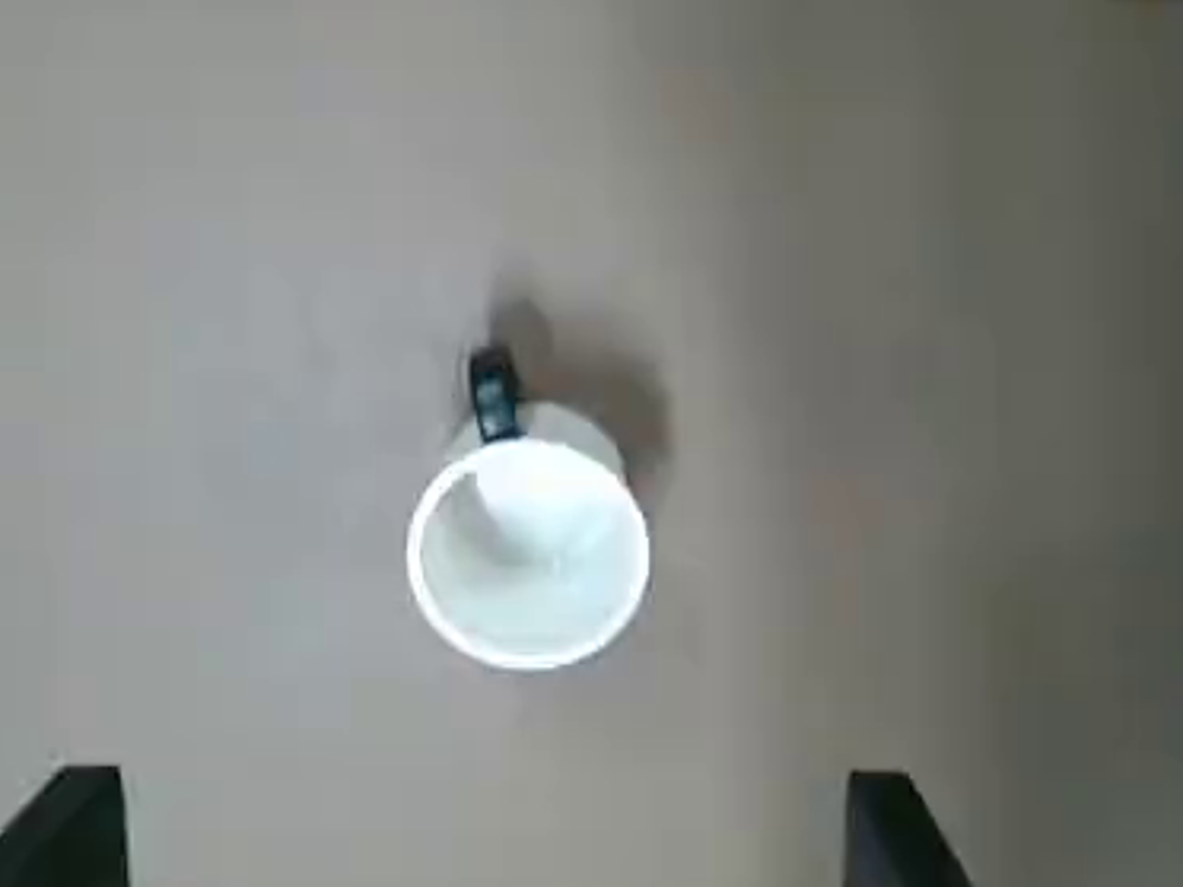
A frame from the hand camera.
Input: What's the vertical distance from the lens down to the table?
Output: 53.9 cm.
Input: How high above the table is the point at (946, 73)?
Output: 0.0 cm.
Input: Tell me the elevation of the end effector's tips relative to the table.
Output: 40.0 cm.
